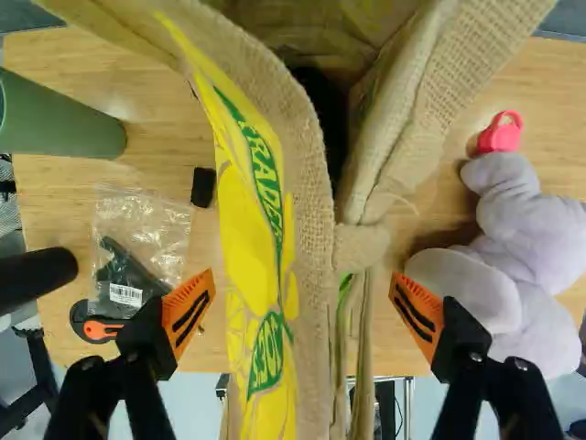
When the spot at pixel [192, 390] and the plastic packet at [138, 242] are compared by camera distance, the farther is the spot at pixel [192, 390].
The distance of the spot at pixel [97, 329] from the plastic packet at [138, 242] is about 184mm.
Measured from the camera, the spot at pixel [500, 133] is 328mm away.
